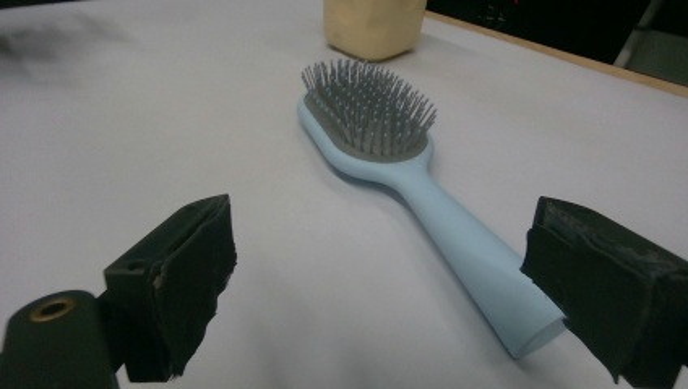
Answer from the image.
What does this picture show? It shows a pale blue paddle-style hairbrush resting bristles-up on a white surface, with dark gripper fingers at the left and right and part of a cream-coloured object behind it.
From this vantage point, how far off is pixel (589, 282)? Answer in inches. Somewhere near 2.8 in.
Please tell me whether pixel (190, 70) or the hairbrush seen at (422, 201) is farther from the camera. Pixel (190, 70), it's more distant.
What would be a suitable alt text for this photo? A light blue hairbrush with grey bristles lies on a white surface between two dark gripper fingers.
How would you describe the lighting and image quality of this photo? Dim, soft lighting with a slightly grainy image
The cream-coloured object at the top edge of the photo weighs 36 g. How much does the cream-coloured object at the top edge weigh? 36 g
